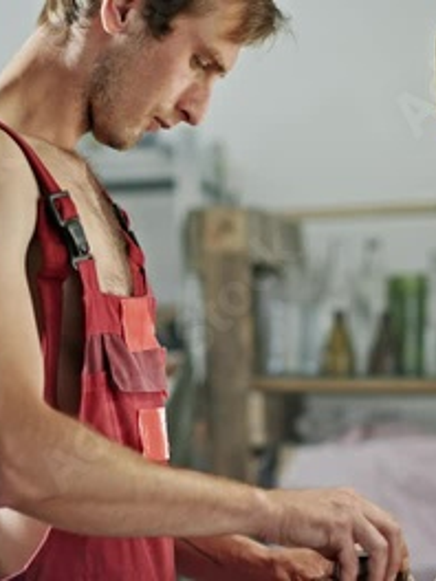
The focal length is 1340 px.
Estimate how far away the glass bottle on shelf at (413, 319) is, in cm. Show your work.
Edge pixels: (415, 274), (412, 376)
Actual size: about 23.5 cm
Apparent size = sqrt((415 - 412)^2 + (376 - 274)^2) = 102 px
Distance = focal length * actual size / apparent size = 1340 * 23.5 / 102 = 308.7 cm
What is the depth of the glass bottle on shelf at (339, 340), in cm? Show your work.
Edge pixels: (338, 310), (338, 377)
Actual size: about 15.7 cm
Apparent size = 377 - 310 = 67 px
Distance = focal length * actual size / apparent size = 1340 * 15.7 / 67 = 314.0 cm
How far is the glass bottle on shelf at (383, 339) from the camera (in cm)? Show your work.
Edge pixels: (386, 310), (383, 376)
Actual size: about 15.2 cm
Apparent size = sqrt((386 - 383)^2 + (376 - 310)^2) = 66 px
Distance = focal length * actual size / apparent size = 1340 * 15.2 / 66 = 308.6 cm
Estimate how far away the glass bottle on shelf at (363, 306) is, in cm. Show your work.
Edge pixels: (373, 236), (359, 374)
Actual size: about 33.1 cm
Apparent size = sqrt((373 - 359)^2 + (374 - 236)^2) = 139 px
Distance = focal length * actual size / apparent size = 1340 * 33.1 / 139 = 319.1 cm
